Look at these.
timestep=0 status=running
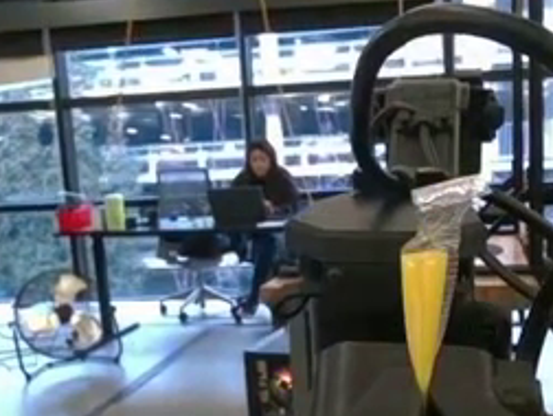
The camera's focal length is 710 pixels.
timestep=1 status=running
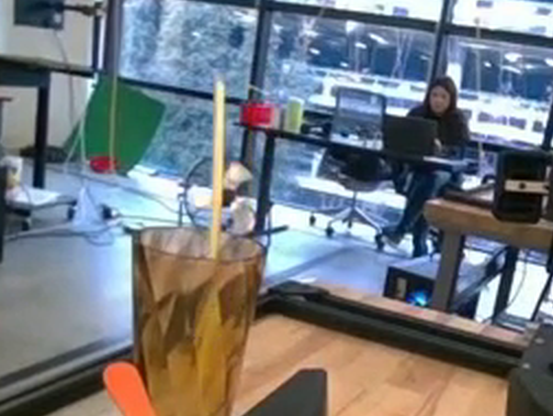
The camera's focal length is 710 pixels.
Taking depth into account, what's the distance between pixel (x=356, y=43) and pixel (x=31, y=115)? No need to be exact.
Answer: My estimate is 7 ft.
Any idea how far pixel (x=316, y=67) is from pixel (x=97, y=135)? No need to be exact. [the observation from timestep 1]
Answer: My estimate is 6 ft.
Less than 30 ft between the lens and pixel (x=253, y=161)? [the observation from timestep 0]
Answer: Yes.
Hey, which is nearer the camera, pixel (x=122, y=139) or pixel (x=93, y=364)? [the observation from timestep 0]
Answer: That would be pixel (x=93, y=364).
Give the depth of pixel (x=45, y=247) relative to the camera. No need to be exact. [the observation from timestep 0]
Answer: About 17 ft from the camera.
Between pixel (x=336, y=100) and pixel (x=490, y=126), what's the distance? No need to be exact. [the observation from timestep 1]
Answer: They're about 4 ft apart.
